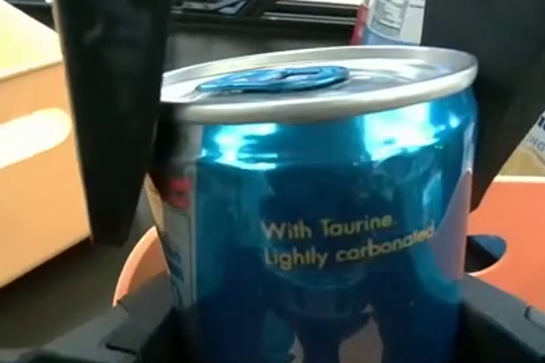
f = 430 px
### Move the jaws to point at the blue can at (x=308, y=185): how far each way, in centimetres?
left by 0.5cm, then up by 3.8cm

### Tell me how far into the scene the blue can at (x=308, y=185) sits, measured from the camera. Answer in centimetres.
5.6cm

